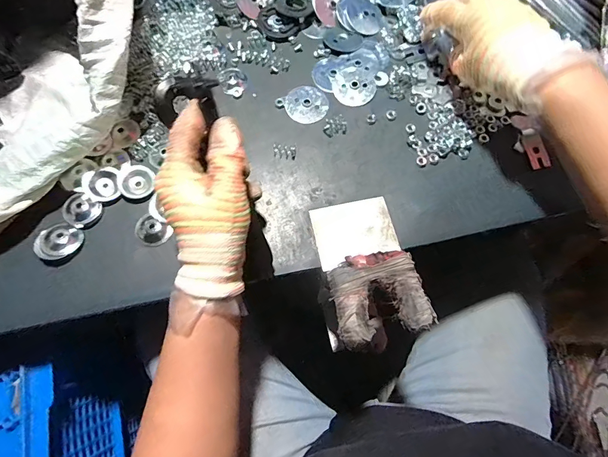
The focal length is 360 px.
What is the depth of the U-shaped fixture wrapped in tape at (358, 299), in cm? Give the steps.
Edge pixels: (329, 330), (427, 296)
Real size ≈ 8.9 cm
Size in the image = √((427 − 329)² + (330 − 296)²) = 104 px
Depth = focal length × real size / size in the image = 360 × 8.9 / 104 = 30.8 cm
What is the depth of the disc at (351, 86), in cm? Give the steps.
Edge pixels: (331, 86), (376, 86)
Real size ≈ 4.9 cm
Size in the image = 376 − 331 = 45 px
Depth = focal length × real size / size in the image = 360 × 4.9 / 45 = 39.2 cm
